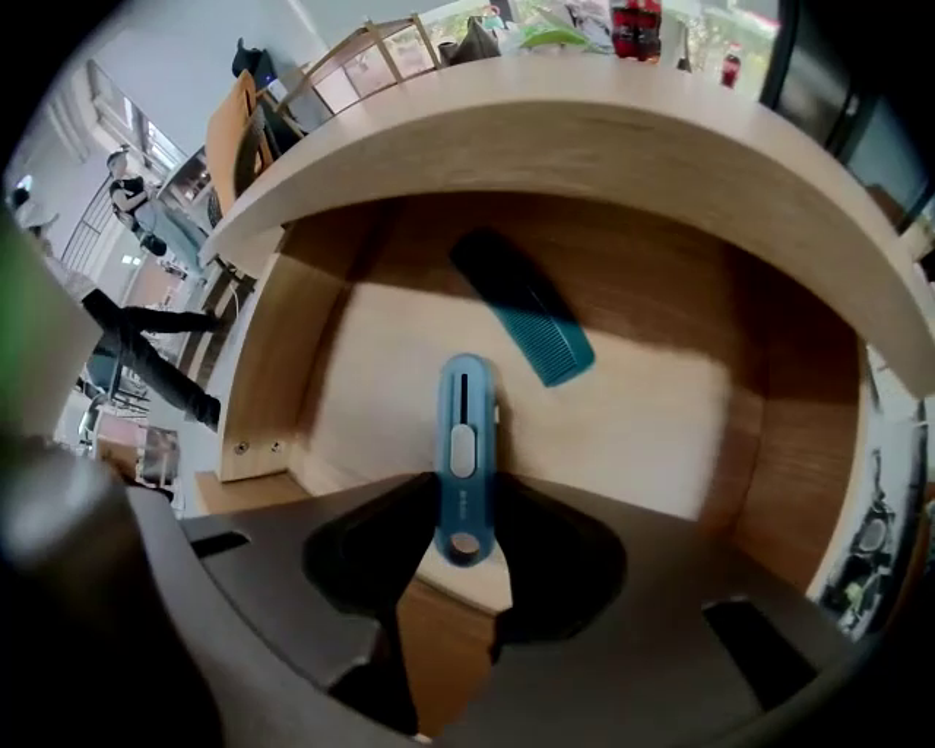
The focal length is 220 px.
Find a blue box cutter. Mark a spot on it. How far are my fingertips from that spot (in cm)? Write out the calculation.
Where the fingertips would meet: pixel (453, 470), depth ≈ 10.7 cm
Blue box cutter: pixel (465, 433), depth ≈ 10.6 cm
Forward = object depth - fingertip depth = 10.6 - 10.7 = -0.1 cm
Right of the fingertips ≈ 0.6 cm
Down from the fingertips ≈ -2.0 cm
Straight-line distance = √(forward² + right² + down²) = √((-0.1)² + 0.6² + (-2.0)²) = 2.1 cm
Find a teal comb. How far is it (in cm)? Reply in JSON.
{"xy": [525, 311], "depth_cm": 11.5}
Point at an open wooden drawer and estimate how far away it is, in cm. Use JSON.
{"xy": [658, 422], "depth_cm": 9.6}
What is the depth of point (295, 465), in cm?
16.4
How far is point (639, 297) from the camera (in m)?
0.104
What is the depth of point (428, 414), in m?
0.136
